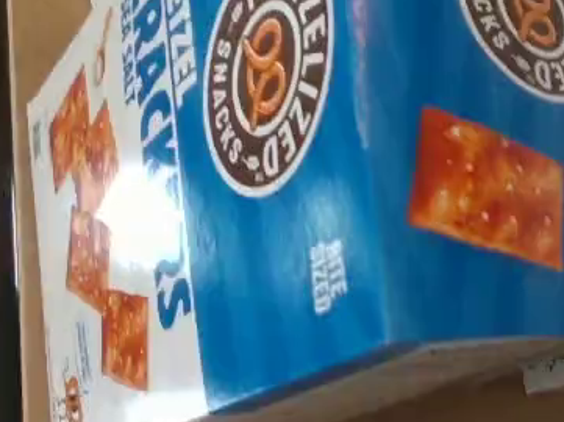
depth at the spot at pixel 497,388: 43.9 centimeters
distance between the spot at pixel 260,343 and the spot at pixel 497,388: 26.6 centimeters
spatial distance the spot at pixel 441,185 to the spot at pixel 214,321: 7.5 centimeters
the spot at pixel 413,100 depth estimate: 17.7 centimeters
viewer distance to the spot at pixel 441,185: 17.2 centimeters
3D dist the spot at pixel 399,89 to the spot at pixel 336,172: 2.0 centimeters
